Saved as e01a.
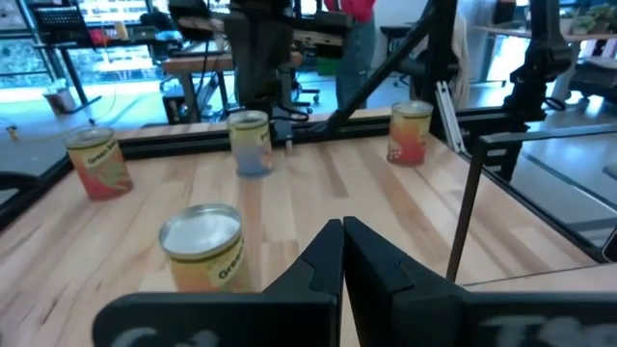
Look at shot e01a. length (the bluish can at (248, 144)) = 10.6 cm
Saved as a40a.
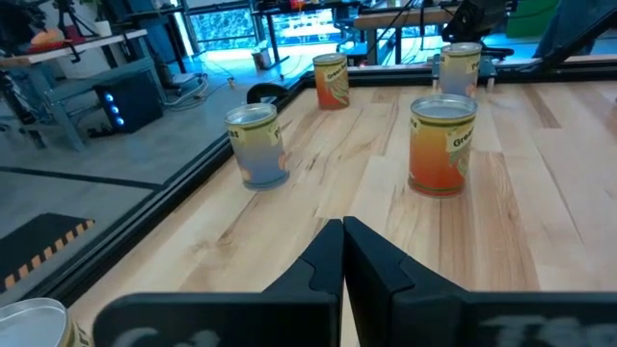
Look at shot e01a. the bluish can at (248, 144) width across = 6.4 cm
